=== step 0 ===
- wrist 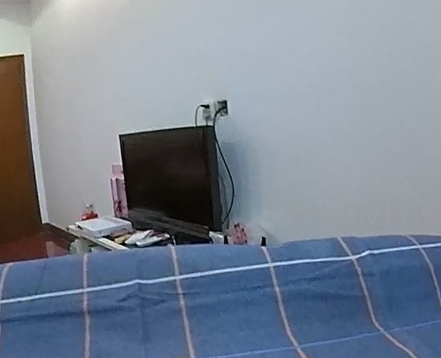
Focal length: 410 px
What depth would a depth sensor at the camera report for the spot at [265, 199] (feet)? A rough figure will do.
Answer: 5 ft
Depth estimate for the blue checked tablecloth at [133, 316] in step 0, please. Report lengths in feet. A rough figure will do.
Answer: 1 ft
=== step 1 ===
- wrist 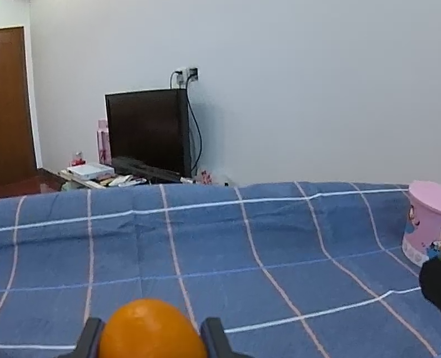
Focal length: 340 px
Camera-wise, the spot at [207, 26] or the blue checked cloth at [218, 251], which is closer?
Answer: the blue checked cloth at [218, 251]
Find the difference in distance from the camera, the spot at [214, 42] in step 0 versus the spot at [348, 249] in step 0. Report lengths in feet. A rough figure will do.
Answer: 4 ft
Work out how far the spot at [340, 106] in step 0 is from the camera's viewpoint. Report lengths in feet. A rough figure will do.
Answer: 4 ft
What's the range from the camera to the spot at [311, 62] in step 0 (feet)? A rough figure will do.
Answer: 4 ft
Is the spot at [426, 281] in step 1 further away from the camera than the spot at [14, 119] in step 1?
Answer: no
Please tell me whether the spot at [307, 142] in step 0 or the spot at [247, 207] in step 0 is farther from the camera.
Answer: the spot at [247, 207] in step 0
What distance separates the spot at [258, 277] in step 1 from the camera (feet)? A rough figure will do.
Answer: 1 ft
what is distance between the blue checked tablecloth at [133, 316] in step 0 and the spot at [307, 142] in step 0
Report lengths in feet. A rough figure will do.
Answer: 4 ft
